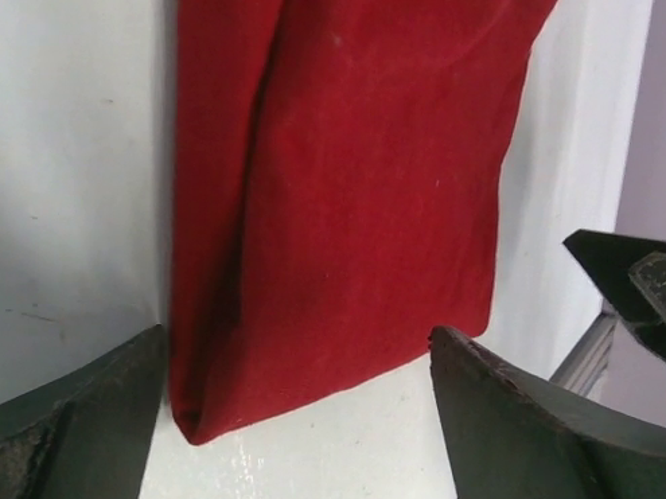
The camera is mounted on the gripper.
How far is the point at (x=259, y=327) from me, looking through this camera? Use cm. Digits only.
15.4
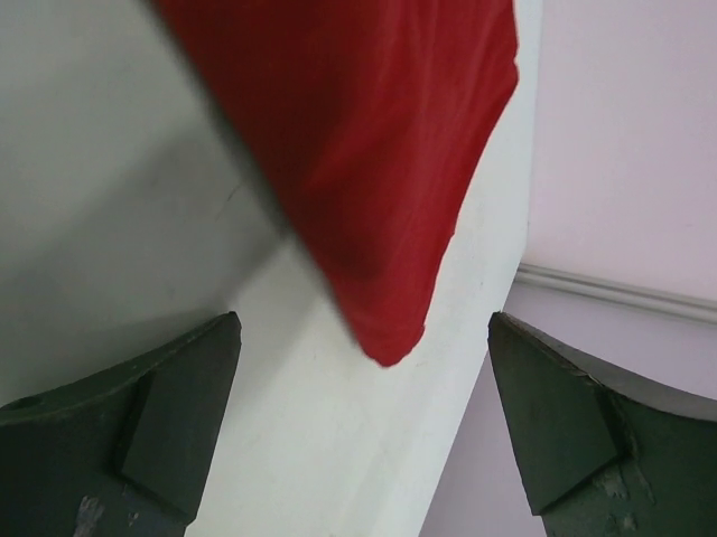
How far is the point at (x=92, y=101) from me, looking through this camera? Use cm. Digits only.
10.6
